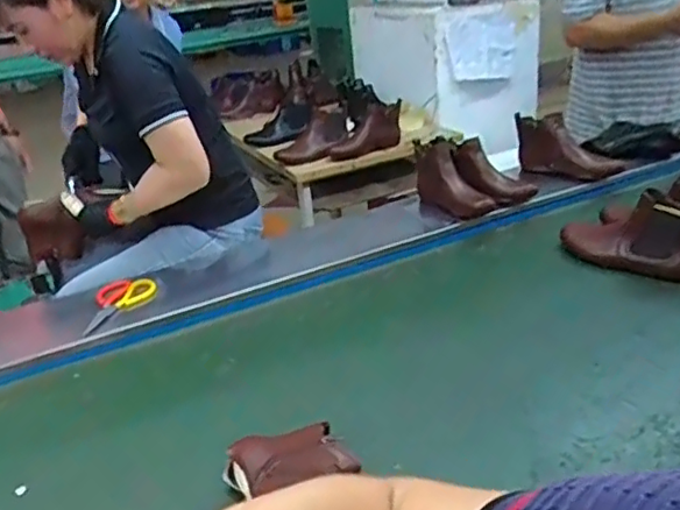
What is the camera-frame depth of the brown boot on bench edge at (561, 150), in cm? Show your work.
Edge pixels: (518, 146), (627, 163)
Actual span across the line of sight ≈ 27.1 cm
Apparent span = √((627 - 518)² + (163 - 146)²) = 110 px
Focal length ≈ 660 px
Distance = focal length · actual span / apparent span = 660 · 27.1 / 110 = 162.6 cm
